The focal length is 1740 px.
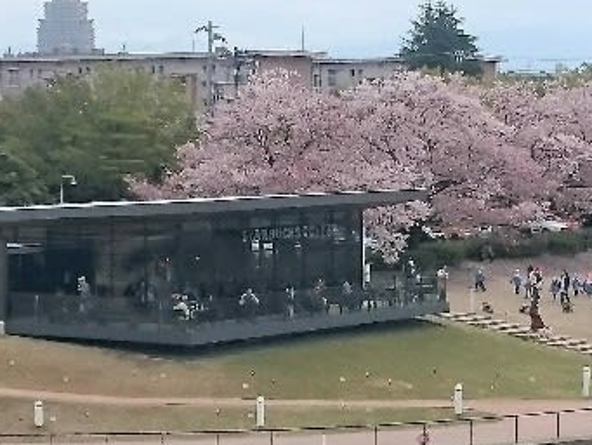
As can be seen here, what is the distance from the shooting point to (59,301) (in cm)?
5150

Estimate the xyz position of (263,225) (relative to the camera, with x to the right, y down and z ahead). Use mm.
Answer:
(-1036, 81, 54909)

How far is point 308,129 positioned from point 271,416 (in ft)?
99.2

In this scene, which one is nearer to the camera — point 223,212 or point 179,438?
point 179,438

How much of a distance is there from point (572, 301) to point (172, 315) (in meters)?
23.3

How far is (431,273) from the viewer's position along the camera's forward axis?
6396 cm

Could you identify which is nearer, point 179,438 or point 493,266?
point 179,438

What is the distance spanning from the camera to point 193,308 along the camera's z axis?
50.2 meters

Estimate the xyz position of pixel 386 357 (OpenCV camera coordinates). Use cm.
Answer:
(277, 412, 5342)

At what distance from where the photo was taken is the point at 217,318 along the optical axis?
50565 mm

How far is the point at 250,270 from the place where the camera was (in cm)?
5461

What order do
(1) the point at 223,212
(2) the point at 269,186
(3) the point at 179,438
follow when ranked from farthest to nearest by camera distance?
(2) the point at 269,186 > (1) the point at 223,212 > (3) the point at 179,438

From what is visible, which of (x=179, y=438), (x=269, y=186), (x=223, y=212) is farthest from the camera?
(x=269, y=186)

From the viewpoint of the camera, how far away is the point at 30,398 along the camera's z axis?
151 feet

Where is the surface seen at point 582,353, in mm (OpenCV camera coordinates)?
(9620, 4407, 58310)

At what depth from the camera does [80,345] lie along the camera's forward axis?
5112 centimetres

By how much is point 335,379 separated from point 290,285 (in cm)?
639

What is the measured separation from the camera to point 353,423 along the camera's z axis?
1838 inches

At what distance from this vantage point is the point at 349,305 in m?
55.3

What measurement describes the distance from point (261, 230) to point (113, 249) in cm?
528

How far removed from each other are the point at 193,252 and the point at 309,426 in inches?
341

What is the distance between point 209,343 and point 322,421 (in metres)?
5.46
